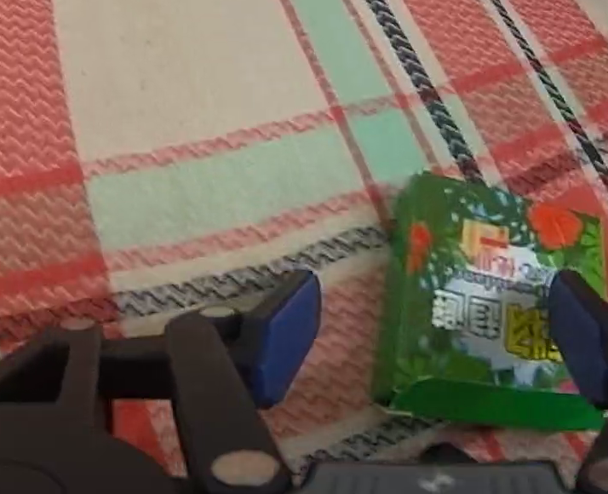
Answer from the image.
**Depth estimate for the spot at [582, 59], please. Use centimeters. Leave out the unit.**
22.1

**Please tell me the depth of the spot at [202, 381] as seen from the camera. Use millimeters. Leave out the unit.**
85

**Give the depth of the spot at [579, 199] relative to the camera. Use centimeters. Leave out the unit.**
19.4

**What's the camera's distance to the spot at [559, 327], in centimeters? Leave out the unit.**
12.3

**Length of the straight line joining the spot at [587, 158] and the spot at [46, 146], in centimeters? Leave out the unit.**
17.4

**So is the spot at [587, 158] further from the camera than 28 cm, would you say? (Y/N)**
N

